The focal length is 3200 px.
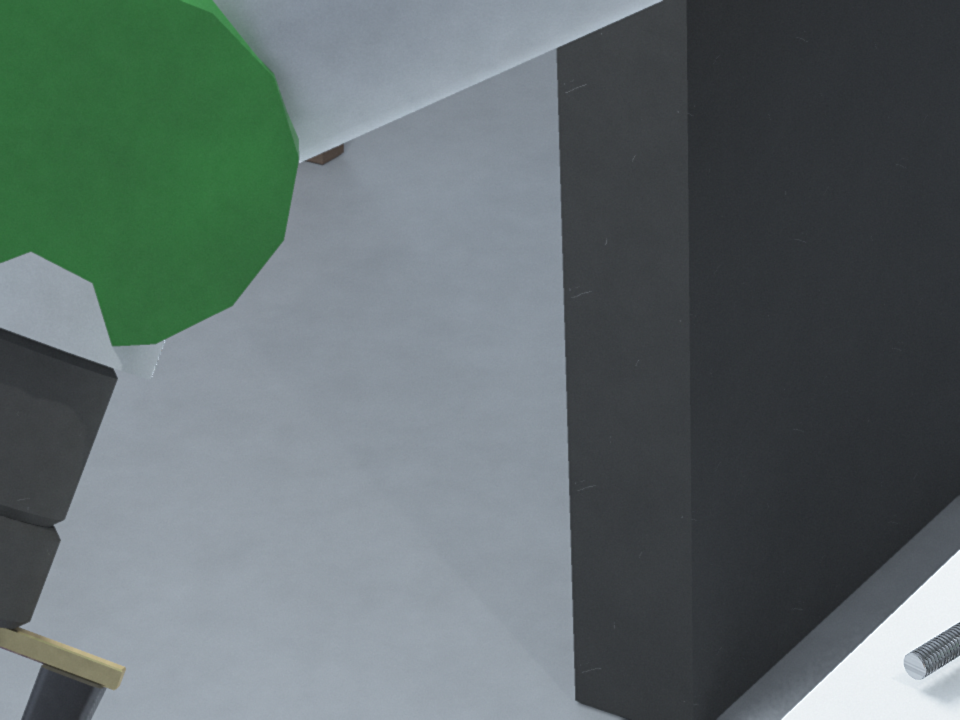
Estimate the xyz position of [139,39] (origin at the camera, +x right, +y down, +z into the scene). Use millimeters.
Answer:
(-86, -81, 804)

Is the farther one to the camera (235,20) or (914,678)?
(914,678)

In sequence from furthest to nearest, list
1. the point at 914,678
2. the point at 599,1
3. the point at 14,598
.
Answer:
the point at 914,678 > the point at 14,598 > the point at 599,1

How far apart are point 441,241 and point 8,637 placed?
8.564ft

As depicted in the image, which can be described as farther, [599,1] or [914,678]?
[914,678]

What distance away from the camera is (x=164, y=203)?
825mm

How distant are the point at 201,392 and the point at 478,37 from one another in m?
2.379

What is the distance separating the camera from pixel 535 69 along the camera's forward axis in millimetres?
3902

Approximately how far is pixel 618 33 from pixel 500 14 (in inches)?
61.07

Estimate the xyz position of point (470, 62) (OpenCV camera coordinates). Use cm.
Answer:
(-0.2, -7.6, 81.4)

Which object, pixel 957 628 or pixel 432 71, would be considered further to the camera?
pixel 957 628

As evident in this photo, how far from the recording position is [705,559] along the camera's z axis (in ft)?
8.266

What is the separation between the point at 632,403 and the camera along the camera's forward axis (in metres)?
2.471

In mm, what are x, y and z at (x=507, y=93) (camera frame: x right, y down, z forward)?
(33, -320, 3836)

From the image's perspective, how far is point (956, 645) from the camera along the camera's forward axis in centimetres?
128.3

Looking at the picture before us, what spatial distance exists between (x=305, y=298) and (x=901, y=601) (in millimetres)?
847

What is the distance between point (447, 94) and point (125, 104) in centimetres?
8.5

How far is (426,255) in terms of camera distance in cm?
343.3

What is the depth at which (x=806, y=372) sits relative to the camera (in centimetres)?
259.4

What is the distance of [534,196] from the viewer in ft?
11.683

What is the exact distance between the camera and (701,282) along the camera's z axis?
2.408 m

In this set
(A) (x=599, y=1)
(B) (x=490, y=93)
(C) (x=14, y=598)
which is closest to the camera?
(A) (x=599, y=1)

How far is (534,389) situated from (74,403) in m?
2.300
